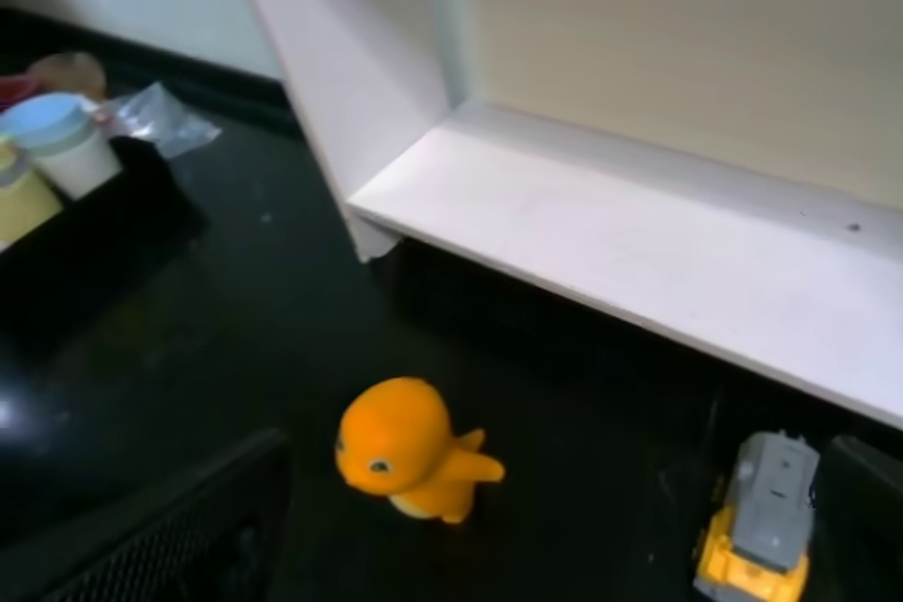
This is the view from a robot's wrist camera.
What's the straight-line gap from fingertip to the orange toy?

223mm

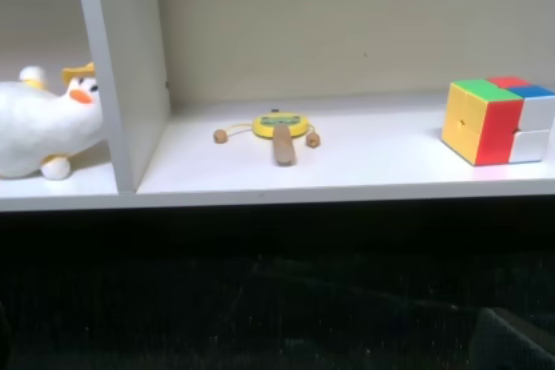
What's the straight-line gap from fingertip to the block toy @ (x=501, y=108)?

289mm

